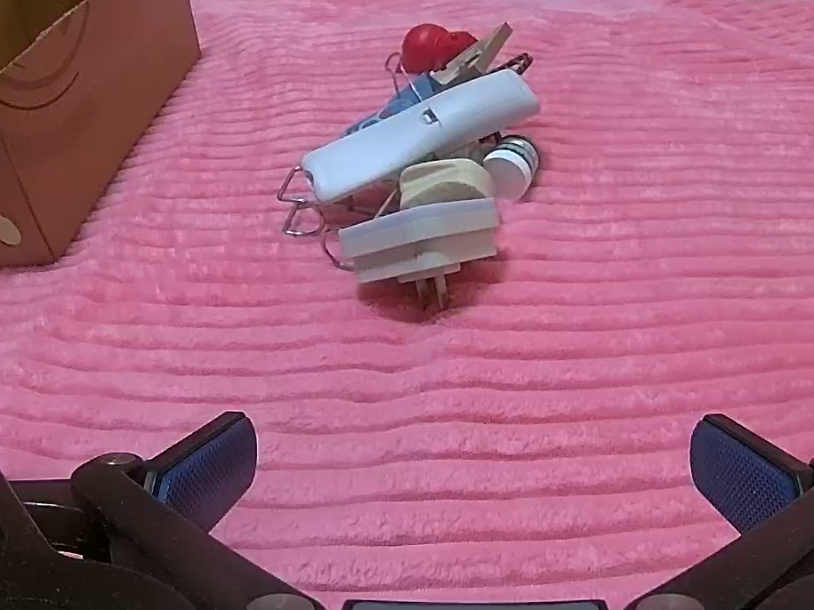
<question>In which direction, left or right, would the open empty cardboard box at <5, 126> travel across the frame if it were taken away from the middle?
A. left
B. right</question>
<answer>A</answer>
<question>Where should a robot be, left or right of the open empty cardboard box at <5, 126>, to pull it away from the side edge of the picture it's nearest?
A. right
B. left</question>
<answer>A</answer>
